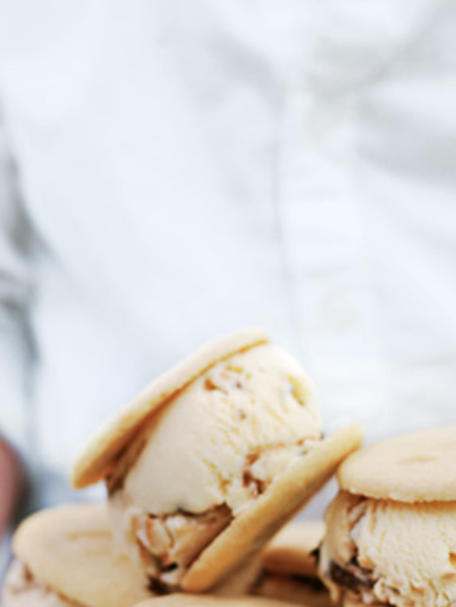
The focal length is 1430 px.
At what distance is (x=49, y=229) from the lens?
3.10 feet

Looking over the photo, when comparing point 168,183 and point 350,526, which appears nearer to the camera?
point 350,526

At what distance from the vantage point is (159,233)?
0.90m

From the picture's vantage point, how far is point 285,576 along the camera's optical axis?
77 centimetres

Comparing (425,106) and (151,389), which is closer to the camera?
(151,389)

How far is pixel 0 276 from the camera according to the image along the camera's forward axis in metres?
1.03

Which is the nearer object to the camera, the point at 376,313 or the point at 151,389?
the point at 151,389

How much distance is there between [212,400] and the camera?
721mm

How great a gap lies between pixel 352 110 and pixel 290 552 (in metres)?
0.28

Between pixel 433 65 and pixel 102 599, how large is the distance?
1.29 ft

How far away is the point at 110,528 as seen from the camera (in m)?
0.79

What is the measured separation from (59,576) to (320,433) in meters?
0.16

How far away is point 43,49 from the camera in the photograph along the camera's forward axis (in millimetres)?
963

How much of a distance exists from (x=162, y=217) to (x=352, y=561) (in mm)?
290

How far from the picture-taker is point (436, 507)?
2.29 feet

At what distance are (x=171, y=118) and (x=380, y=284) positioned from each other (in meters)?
0.17

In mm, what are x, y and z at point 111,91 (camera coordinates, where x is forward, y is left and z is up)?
(920, 74, 135)

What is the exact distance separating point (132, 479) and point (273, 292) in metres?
0.21

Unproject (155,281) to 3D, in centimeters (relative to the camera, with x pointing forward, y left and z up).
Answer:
(90, 5, 1)

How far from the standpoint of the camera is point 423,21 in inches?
34.5

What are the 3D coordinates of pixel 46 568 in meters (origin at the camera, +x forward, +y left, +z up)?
(0.75, 0.10, -0.14)
